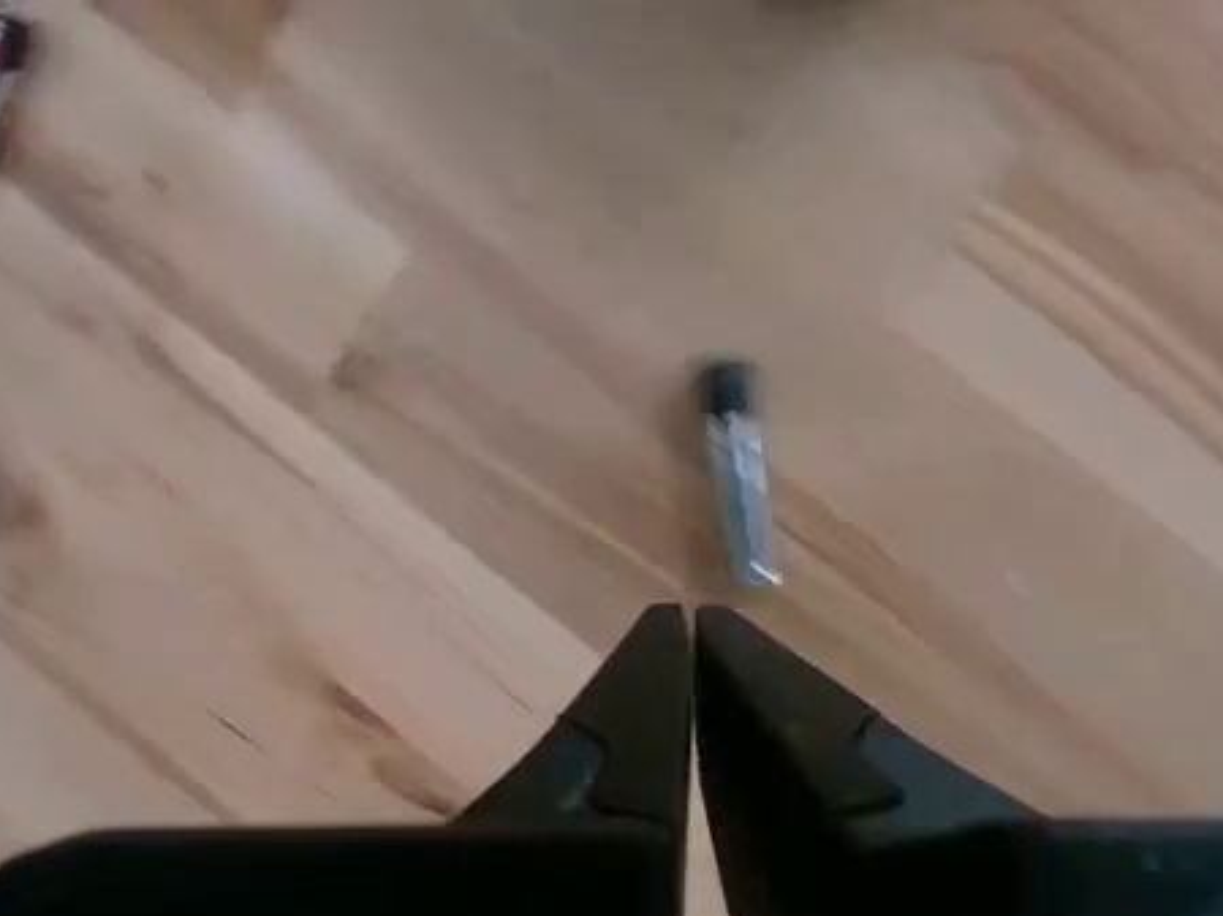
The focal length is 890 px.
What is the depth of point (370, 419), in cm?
19.1
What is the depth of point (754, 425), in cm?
17.4
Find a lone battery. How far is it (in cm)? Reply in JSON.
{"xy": [735, 474], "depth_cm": 17.2}
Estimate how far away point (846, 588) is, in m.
0.175
